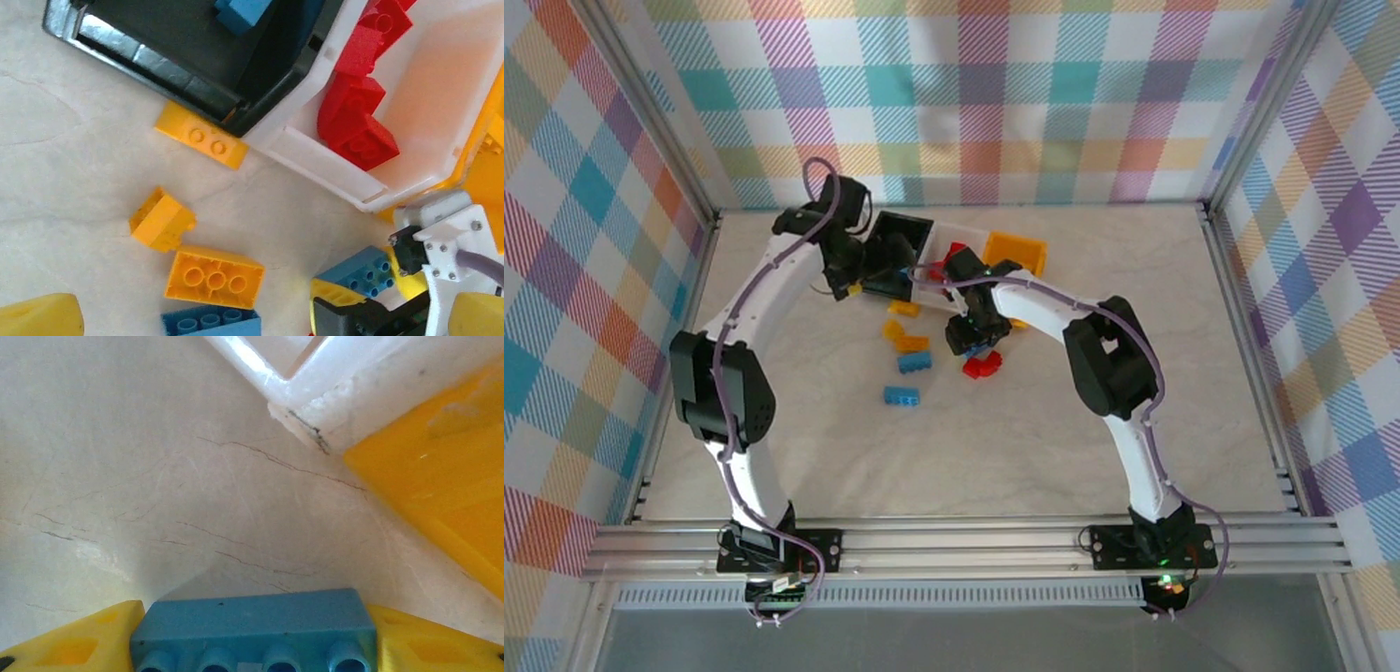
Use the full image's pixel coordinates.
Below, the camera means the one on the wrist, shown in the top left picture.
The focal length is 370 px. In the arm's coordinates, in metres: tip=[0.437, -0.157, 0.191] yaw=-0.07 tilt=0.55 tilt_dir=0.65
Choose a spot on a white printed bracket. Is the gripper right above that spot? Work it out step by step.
White printed bracket: at (448, 243)
Where the gripper would land: (167, 211)
Error right in the image ~ 0.121 m
Error up in the image ~ -0.011 m
Image right, in the arm's axes = (cos(yaw), sin(yaw)) = (cos(-0.07), sin(-0.07)) = (0.998, -0.070)
Image up, in the arm's axes = (-sin(yaw), cos(yaw)) = (0.070, 0.998)
Move = error right * image right + error up * image up = 0.121 * (0.998, -0.070) + (-0.011) * (0.070, 0.998) = (0.120, -0.019) m
New position = tip + move = (0.437, -0.157) + (0.120, -0.019) = (0.557, -0.176) m
Distance to move = sqrt(0.120**2 + (-0.019)**2) = 0.121 m
Lined up (within 0.02 m)? 0.121 >= 0.02, so no
